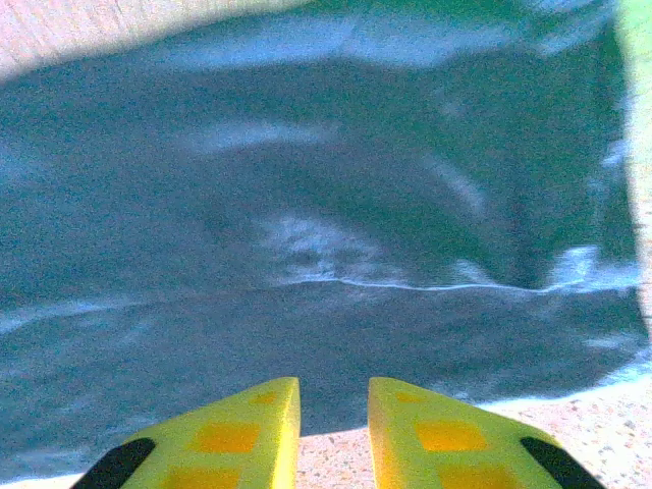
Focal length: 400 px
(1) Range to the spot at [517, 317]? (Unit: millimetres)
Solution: ~181mm
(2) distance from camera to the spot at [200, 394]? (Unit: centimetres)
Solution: ~21.0cm
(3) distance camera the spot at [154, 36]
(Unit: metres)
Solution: ~0.170m
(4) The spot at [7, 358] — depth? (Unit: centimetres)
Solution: ~22.1cm
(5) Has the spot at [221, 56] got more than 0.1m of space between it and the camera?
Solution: Yes
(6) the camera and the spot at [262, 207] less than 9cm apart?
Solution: No
